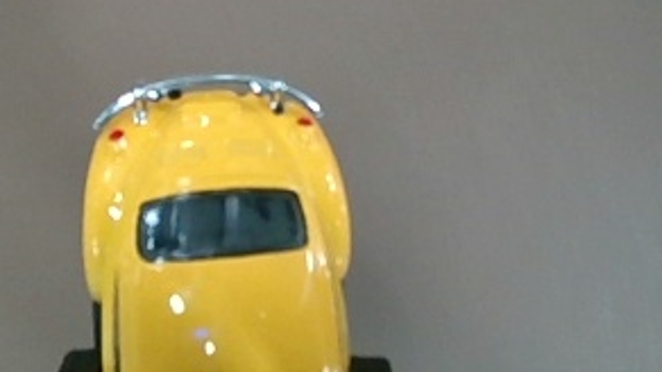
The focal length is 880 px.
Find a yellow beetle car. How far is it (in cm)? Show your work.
Location: (218, 218)
Edge pixels: (102, 354), (347, 348)
Size in pixels = √((347 - 102)² + (354 - 348)²) = 245 px
Actual size ≈ 4.0 cm
Depth = focal length × actual size / size in pixels = 880 × 4.0 / 245 = 14.4 cm
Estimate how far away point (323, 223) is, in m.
0.151
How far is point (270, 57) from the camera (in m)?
0.334
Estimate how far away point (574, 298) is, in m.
0.361
